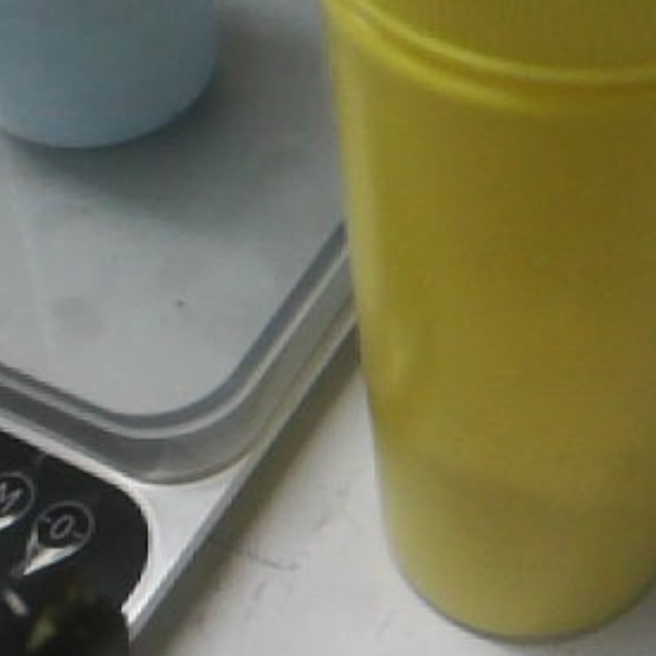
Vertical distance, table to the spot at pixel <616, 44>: 15.0 cm.
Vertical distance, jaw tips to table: 11.6 cm.
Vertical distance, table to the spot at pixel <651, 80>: 14.5 cm.
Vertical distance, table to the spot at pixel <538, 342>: 9.9 cm.
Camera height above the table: 22.7 cm.
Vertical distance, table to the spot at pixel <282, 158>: 3.8 cm.
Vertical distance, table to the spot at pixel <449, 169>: 12.8 cm.
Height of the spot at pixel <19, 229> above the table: 3.7 cm.
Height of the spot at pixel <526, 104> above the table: 14.1 cm.
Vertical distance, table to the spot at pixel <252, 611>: 0.0 cm.
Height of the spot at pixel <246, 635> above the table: 0.0 cm.
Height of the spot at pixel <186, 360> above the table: 3.6 cm.
